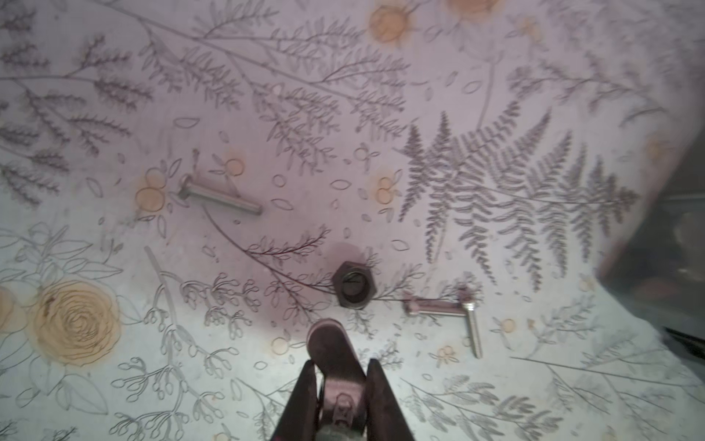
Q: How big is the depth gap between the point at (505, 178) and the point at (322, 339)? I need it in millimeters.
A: Just about 56 mm.
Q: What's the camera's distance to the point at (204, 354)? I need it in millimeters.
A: 128 mm from the camera.
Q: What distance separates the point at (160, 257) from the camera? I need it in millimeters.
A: It's about 123 mm away.
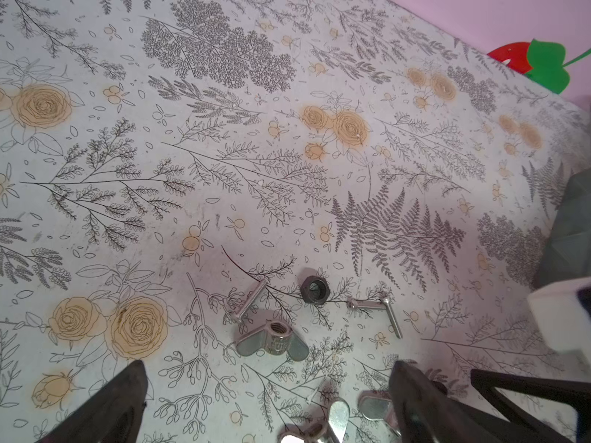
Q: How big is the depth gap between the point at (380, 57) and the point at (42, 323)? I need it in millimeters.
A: Just about 192 mm.
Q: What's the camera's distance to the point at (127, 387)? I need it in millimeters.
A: 74 mm from the camera.
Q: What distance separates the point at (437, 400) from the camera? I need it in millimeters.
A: It's about 75 mm away.
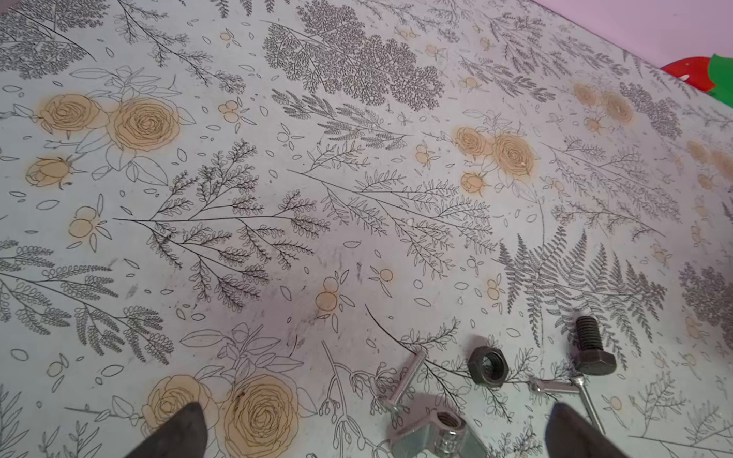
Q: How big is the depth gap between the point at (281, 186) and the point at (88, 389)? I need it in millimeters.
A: Just about 62 mm.
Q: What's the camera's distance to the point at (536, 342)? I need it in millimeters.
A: 234 mm from the camera.
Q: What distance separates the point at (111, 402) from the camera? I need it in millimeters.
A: It's about 173 mm away.
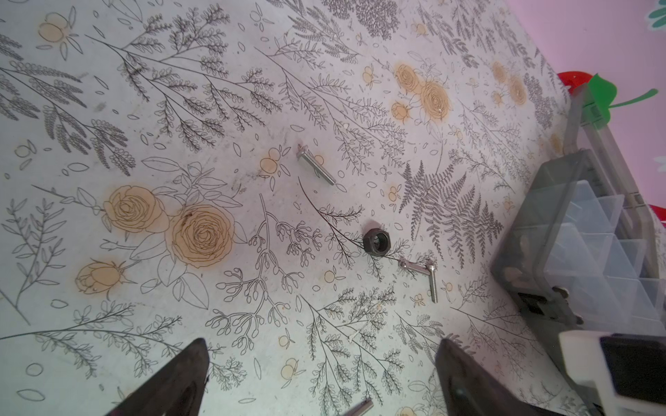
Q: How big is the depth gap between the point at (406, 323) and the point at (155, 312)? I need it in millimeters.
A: Just about 69 mm.
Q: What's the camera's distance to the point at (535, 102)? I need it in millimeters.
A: 341 mm from the camera.
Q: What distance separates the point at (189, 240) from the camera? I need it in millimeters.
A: It's about 152 mm away.
